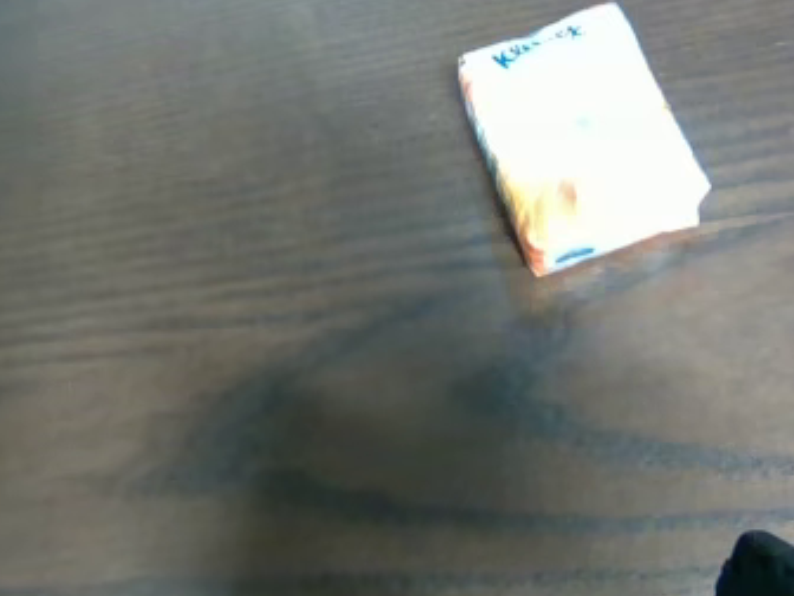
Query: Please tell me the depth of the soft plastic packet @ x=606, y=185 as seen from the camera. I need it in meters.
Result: roughly 0.224 meters
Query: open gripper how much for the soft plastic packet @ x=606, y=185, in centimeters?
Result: roughly 5.4 centimeters
